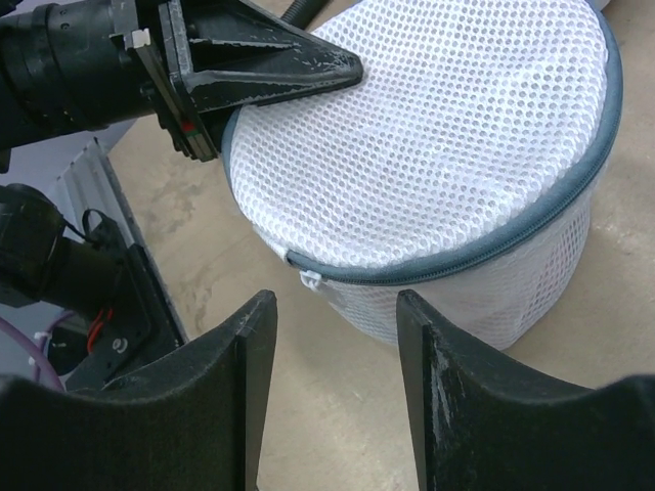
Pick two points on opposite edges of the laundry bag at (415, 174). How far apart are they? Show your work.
True span ≈ 14.1 cm
Endpoints: (227, 174), (601, 174)
Apparent span = 601 - 227 = 374 px
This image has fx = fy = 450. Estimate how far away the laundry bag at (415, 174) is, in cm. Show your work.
Depth = focal length · true span / apparent span = 450 · 14.1 / 374 = 17.0 cm
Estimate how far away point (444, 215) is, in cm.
15.2
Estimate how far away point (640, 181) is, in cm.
24.2
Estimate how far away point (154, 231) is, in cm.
47.1
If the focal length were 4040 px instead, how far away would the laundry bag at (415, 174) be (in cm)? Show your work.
Depth = focal length · true span / apparent span = 4040 · 14.1 / 374 = 152.3 cm
